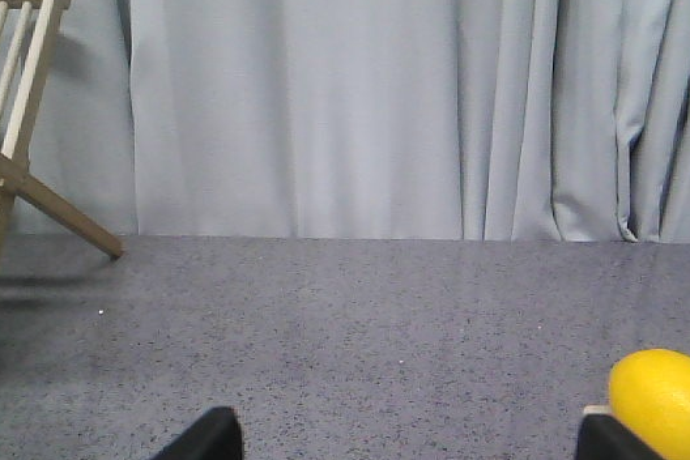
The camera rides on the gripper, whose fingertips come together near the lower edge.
To bring the tool in line with the lemon near (674, 401), nudge it right.
For the fingertips to be even with the lemon near (674, 401), the arm must advance 9.1 inches.
